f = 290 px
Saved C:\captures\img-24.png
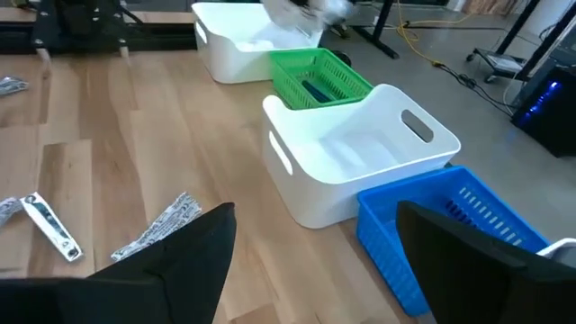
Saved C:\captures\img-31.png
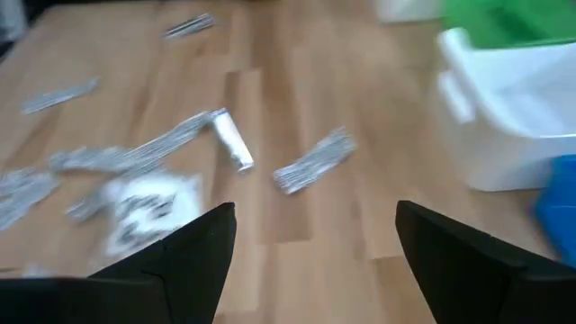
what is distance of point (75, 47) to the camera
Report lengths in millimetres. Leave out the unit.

418

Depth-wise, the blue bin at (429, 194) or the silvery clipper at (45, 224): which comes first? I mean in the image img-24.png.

silvery clipper

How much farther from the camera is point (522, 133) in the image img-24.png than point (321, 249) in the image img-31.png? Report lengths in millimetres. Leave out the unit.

2086

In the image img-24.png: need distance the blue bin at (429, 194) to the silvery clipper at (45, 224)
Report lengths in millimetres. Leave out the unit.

373

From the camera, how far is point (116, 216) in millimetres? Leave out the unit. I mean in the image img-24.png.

272

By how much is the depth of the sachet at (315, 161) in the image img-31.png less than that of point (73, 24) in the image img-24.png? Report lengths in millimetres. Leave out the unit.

158

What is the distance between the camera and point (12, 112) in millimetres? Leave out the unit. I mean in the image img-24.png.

345

